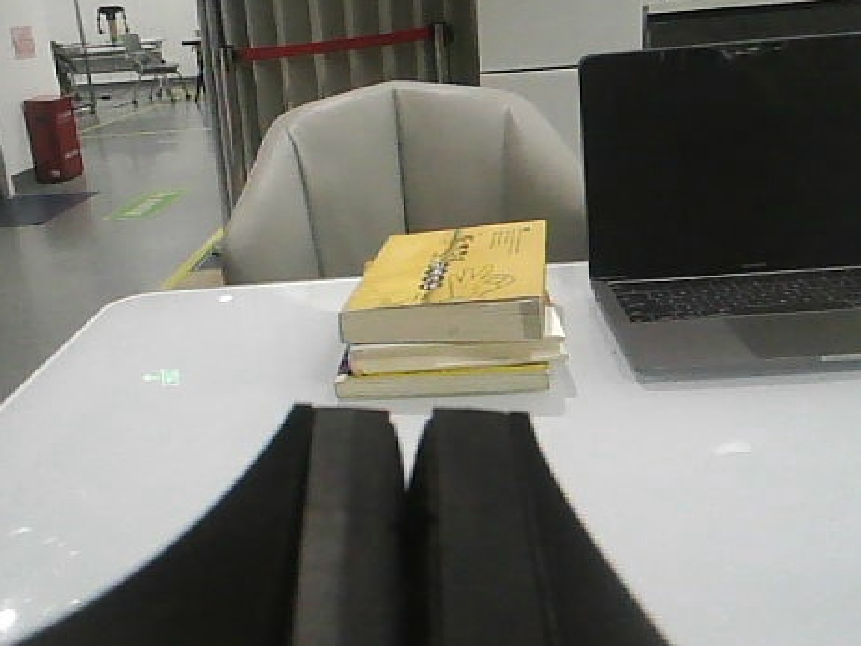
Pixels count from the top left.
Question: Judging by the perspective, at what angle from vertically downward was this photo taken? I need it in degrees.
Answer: 70

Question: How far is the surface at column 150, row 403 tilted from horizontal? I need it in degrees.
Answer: 0

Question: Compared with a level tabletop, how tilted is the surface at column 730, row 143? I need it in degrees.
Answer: 82

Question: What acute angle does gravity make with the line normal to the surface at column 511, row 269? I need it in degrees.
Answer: 3

